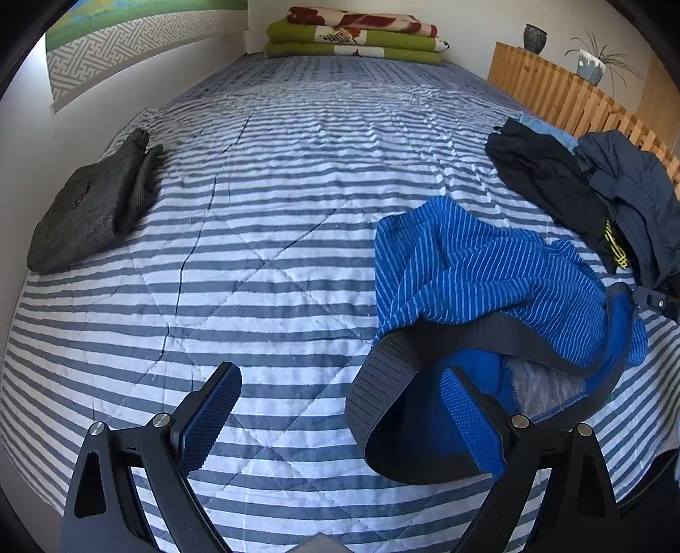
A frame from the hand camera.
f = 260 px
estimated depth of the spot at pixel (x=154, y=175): 285mm
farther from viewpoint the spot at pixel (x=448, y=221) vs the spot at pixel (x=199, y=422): The spot at pixel (x=448, y=221)
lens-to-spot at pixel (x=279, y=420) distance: 154mm
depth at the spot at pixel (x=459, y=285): 180mm
